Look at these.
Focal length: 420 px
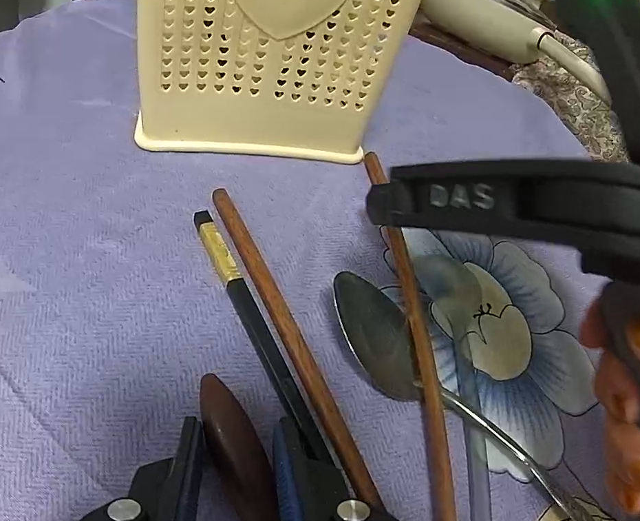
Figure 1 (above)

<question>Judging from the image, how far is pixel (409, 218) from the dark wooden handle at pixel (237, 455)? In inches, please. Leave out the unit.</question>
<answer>3.4</answer>
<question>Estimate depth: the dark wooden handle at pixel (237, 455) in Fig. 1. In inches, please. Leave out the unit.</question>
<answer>4.3</answer>
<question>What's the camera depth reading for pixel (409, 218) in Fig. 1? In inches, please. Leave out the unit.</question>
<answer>5.0</answer>
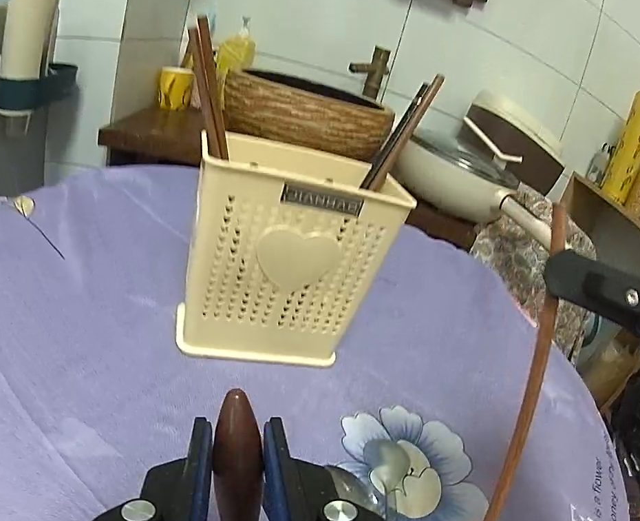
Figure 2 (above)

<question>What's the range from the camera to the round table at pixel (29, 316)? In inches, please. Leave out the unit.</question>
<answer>10.8</answer>
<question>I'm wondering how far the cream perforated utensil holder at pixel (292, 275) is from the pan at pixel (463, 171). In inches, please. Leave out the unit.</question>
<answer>24.0</answer>
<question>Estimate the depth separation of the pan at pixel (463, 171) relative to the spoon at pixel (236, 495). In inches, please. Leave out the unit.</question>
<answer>26.7</answer>
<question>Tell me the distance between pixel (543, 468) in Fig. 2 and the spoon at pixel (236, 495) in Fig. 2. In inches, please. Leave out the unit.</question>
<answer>13.0</answer>
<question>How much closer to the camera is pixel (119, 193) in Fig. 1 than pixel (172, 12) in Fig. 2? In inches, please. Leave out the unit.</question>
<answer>29.2</answer>
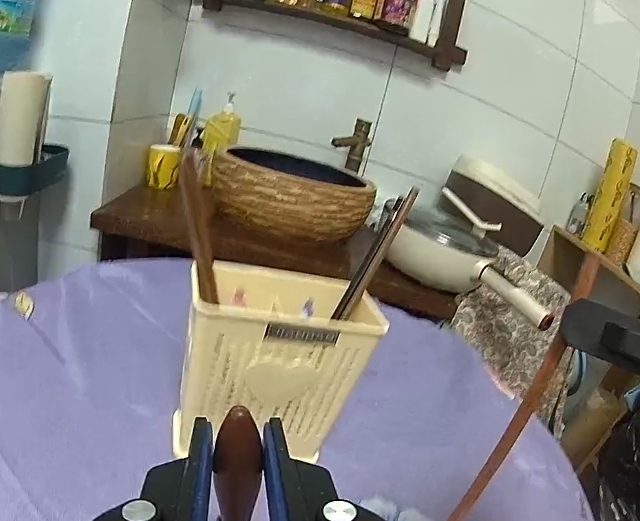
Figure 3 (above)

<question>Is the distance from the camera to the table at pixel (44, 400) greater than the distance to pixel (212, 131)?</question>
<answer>No.</answer>
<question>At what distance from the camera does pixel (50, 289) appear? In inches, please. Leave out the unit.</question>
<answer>18.1</answer>
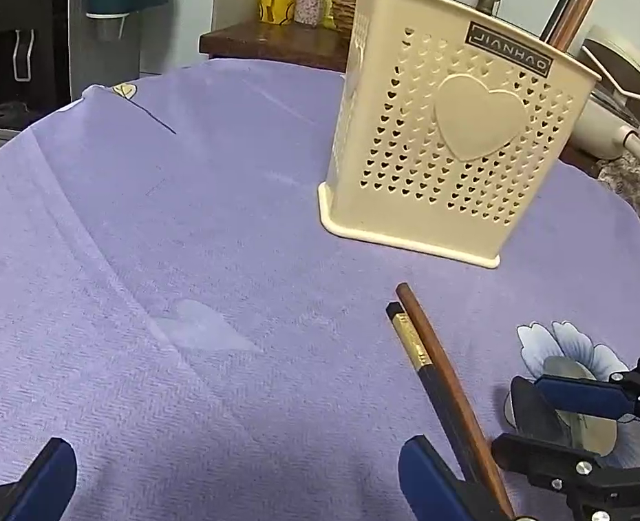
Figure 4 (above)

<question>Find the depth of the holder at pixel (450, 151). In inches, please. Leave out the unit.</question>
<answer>9.1</answer>
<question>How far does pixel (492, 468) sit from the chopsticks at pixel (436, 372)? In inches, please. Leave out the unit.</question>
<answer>2.2</answer>
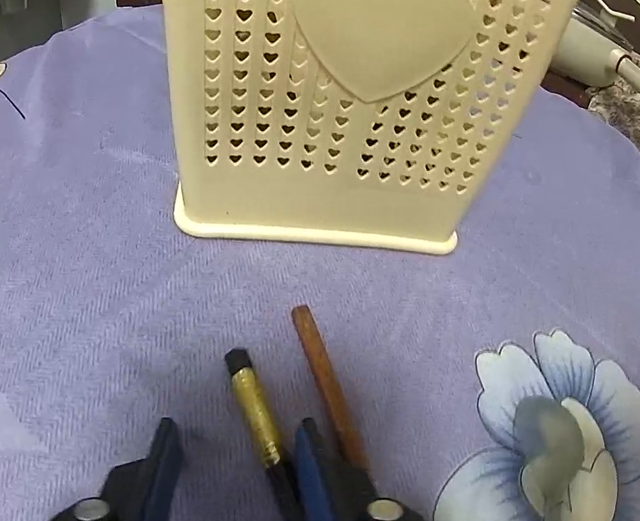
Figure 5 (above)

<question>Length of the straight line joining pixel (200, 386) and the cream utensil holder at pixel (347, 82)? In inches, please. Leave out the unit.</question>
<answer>4.4</answer>
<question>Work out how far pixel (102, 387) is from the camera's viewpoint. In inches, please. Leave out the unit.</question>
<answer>4.8</answer>
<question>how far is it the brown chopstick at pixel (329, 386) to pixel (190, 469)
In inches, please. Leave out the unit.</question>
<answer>2.1</answer>
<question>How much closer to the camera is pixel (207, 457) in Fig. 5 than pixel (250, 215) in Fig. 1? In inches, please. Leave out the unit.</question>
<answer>3.1</answer>
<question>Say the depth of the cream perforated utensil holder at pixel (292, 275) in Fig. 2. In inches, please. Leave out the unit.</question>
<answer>11.4</answer>
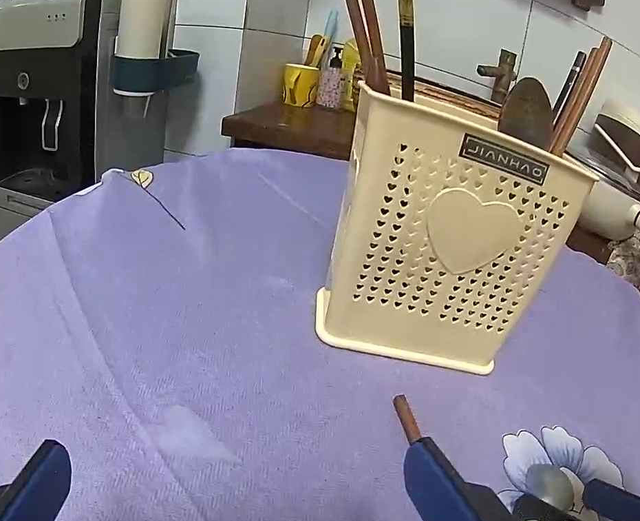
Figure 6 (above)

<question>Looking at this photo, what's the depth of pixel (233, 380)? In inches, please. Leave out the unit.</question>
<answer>8.8</answer>
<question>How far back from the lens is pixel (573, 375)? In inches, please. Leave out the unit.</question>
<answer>11.9</answer>
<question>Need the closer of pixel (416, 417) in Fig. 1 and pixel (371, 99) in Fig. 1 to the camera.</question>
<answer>pixel (416, 417) in Fig. 1</answer>
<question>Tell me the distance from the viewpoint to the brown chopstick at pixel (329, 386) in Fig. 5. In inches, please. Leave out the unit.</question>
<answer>5.4</answer>
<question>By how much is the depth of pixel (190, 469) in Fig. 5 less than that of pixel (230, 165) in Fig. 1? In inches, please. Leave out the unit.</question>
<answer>4.2</answer>
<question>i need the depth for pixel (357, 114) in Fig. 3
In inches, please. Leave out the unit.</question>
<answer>46.9</answer>
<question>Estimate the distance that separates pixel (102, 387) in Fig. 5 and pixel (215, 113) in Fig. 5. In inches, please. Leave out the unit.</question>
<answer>4.0</answer>
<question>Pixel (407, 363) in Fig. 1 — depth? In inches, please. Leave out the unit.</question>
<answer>6.1</answer>
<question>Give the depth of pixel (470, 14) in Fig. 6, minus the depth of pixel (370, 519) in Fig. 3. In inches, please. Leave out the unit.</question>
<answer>35.1</answer>
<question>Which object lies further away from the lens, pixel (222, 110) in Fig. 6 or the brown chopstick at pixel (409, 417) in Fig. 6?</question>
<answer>pixel (222, 110) in Fig. 6</answer>
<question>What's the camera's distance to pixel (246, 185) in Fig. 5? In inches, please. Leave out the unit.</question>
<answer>6.4</answer>
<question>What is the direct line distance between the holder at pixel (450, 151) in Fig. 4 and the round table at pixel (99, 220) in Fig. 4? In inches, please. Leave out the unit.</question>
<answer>8.2</answer>
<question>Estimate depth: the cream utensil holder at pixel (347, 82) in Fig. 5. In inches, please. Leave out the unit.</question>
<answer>5.2</answer>
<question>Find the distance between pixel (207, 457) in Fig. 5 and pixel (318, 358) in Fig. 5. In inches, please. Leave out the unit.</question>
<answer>2.0</answer>
